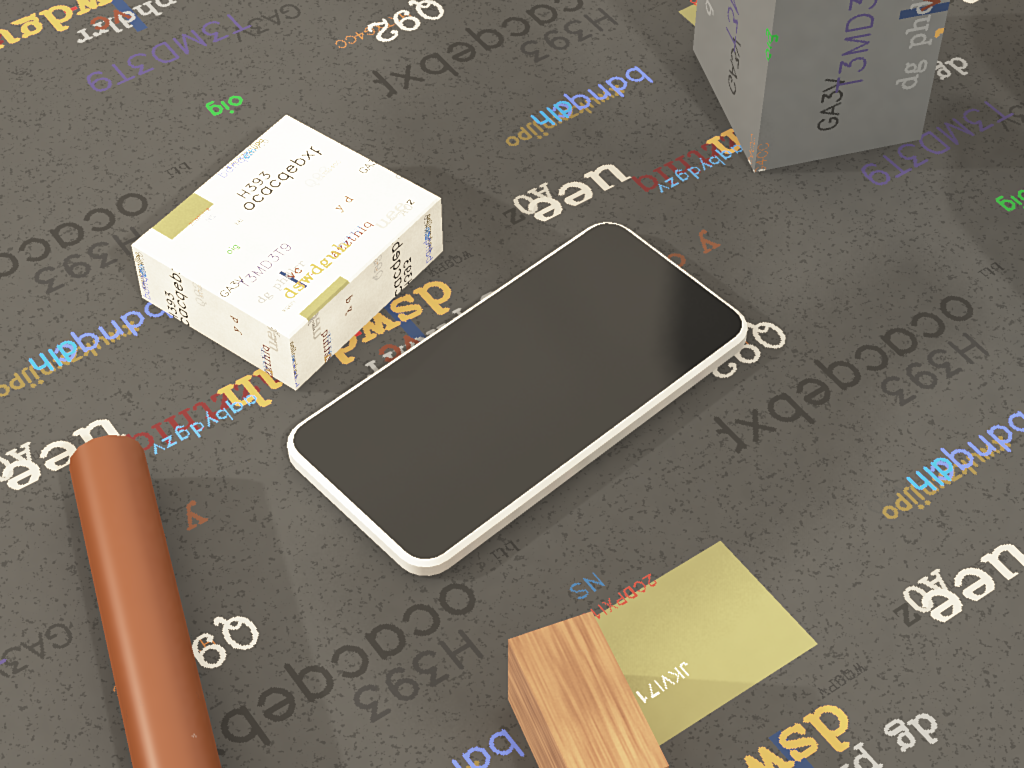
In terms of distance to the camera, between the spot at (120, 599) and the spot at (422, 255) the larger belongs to the spot at (422, 255).
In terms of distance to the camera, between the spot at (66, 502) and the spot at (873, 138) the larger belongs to the spot at (873, 138).
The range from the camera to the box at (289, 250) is 28.3 in.
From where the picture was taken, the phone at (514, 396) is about 27.7 in away.
